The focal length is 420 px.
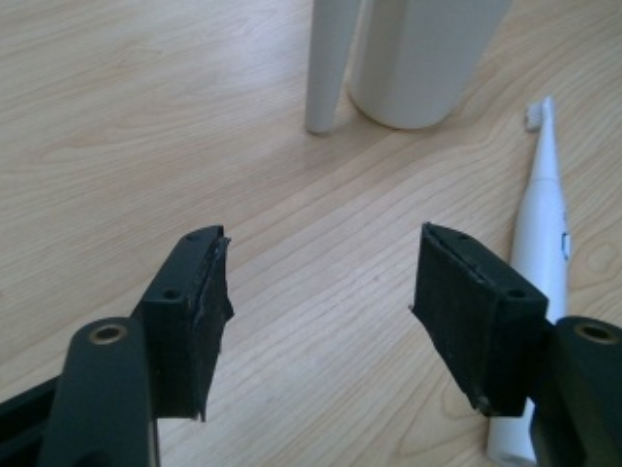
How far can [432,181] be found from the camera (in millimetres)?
257

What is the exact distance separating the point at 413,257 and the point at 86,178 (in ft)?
0.614

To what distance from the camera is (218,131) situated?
0.851 ft

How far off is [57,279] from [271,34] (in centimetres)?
22.6

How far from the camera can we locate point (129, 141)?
247 mm

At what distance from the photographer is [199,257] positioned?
0.084 metres

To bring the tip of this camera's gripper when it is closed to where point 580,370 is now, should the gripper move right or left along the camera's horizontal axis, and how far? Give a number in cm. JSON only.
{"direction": "right", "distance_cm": 3.7}

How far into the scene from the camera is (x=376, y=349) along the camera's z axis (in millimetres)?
201

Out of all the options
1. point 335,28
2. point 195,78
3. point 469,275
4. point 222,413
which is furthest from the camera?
point 195,78

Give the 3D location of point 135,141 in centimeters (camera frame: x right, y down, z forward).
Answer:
(-10.7, -5.6, 24.8)

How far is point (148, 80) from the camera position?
0.275 meters

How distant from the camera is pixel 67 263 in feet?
0.670

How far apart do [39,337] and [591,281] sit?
27.9cm

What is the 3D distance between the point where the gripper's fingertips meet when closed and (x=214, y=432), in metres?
0.106

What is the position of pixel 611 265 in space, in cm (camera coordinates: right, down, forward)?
(16.2, 1.7, 24.1)

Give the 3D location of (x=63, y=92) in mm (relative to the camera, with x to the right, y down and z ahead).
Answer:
(-162, -92, 262)

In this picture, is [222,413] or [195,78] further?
[195,78]

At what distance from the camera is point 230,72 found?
0.286m

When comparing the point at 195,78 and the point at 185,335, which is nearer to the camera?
the point at 185,335

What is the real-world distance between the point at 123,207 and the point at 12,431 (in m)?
0.181

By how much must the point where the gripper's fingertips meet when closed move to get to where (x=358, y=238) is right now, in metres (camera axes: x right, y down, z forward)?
(0.025, -0.005, 0.117)

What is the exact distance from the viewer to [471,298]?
0.080m

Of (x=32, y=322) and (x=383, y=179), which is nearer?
(x=32, y=322)

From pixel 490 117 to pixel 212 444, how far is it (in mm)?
258

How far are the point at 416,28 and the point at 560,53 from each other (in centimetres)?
18.8

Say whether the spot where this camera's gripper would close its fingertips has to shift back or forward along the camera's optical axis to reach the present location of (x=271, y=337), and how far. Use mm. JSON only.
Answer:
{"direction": "forward", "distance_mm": 85}

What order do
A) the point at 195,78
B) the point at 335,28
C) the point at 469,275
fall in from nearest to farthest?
the point at 469,275, the point at 335,28, the point at 195,78
